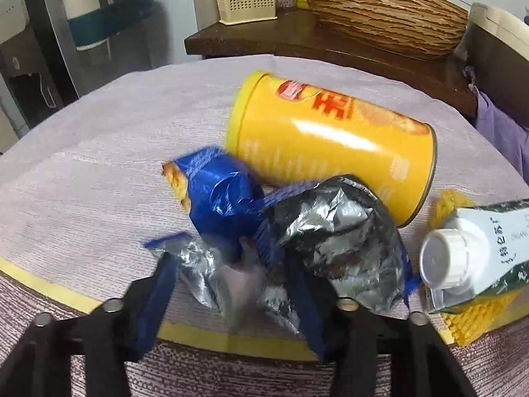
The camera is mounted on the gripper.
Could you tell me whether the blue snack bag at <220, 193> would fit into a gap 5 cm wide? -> yep
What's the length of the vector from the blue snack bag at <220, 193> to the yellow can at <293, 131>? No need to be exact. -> 5 cm or so.
